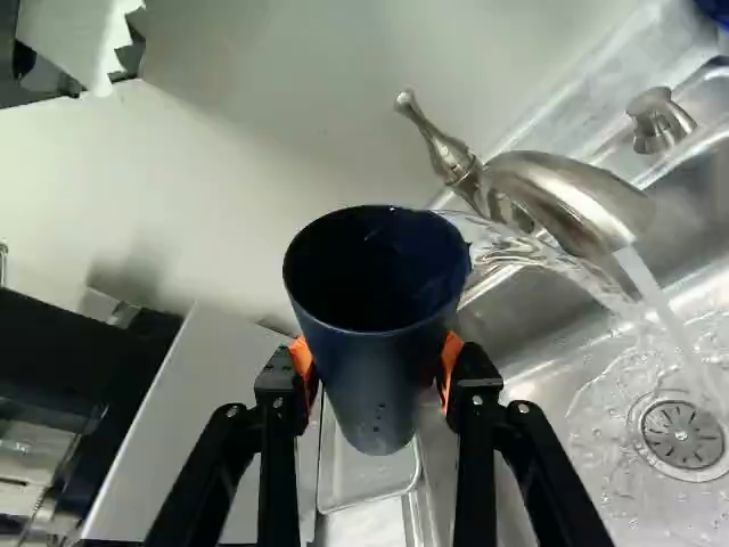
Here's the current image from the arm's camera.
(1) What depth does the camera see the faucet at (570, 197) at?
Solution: 16.9 cm.
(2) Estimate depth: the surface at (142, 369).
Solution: 41.8 cm.
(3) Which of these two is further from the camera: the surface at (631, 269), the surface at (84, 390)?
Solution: The surface at (84, 390).
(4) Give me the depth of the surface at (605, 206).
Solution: 15.7 cm.
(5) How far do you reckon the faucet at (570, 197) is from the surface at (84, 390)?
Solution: 59.4 cm.
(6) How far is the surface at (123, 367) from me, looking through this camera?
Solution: 40.6 cm.
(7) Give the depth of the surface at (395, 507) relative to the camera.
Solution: 36.9 cm.
